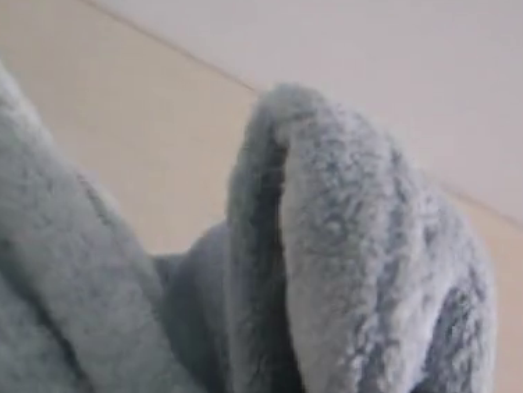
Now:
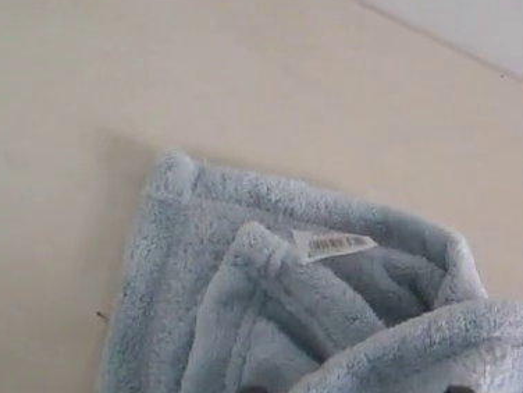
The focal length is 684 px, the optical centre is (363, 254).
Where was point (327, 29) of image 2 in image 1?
[31, 32]
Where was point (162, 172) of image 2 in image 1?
out of view
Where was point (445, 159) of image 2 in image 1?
[182, 181]
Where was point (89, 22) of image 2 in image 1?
out of view
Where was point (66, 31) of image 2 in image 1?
out of view
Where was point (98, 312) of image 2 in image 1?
out of view
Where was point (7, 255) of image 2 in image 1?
out of view
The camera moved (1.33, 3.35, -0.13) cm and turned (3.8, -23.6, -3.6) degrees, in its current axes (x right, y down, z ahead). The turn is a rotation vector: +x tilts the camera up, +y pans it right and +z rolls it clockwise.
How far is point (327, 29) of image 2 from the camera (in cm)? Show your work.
In image 1: (31, 32)
Lens distortion: small
Without the rotation = (31, 32) rotated by (-3.8, 23.6, 3.6) degrees = (350, 90)
Parallax in y = 90 - 29 = 61 px
Pixels from centre = 90 - 254 = -164 px
Depth = (focal length * move down - pixels from centre * move ahead) / parallax = (684 * 3.35 - (-164) * (-0.13)) / 61 = (2291.4 - 21.32) / 61 = 2270.08 / 61 = 37.2 cm
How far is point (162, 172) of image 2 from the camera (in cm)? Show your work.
In image 1: out of view, so can't triangulate
Depth by eye: about 29.3 cm
